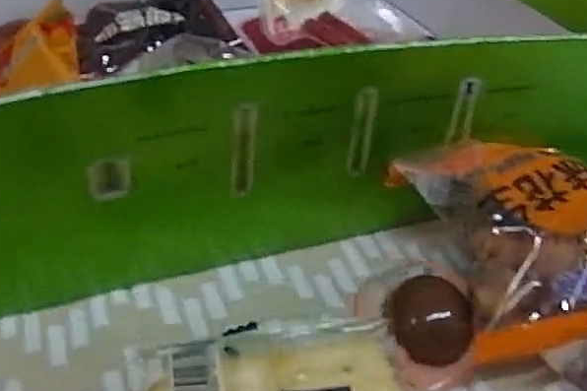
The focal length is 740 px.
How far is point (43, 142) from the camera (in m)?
0.168
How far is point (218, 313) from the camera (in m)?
0.210
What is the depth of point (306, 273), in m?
0.227
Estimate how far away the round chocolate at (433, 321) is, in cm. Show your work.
Physical size ≈ 2.7 cm
Opposite edges: (402, 283), (461, 356)
Size in the image = √((461 - 402)² + (356 - 283)²) = 94 px
Depth = focal length × physical size / size in the image = 740 × 2.7 / 94 = 21.3 cm
